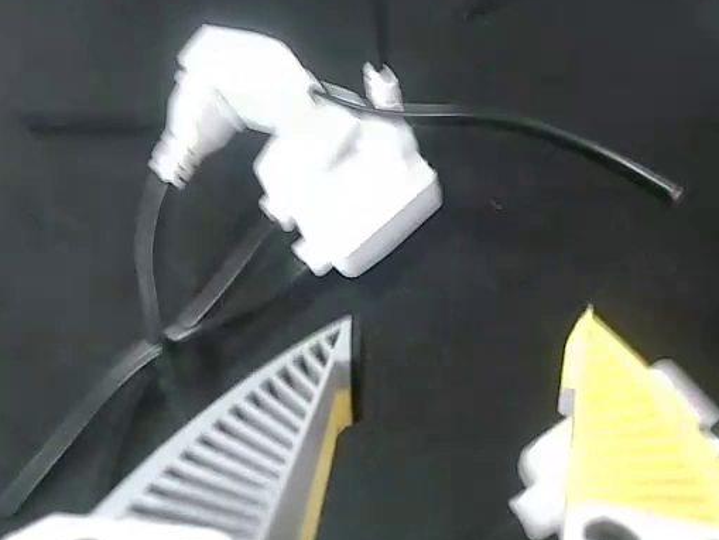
**Question:** If you're looking at the white socket block at (x=342, y=181) in the image and want to look at the white plug next, which way do you shift your gaze, right or left?
**Answer:** left

**Question:** When the white plug is spotted after the white socket block at (x=342, y=181) during a straight side-to-side glance across the photo, toward which side, right or left, is the glance moving?
**Answer:** left

**Question:** If the picture were mirrored top-to-bottom, would the white plug then sit nearer the bottom edge than the white socket block at (x=342, y=181)?
**Answer:** yes

**Question:** In image coordinates where y increases downward, which object has the smaller y value: the white socket block at (x=342, y=181) or the white plug?
**Answer:** the white plug

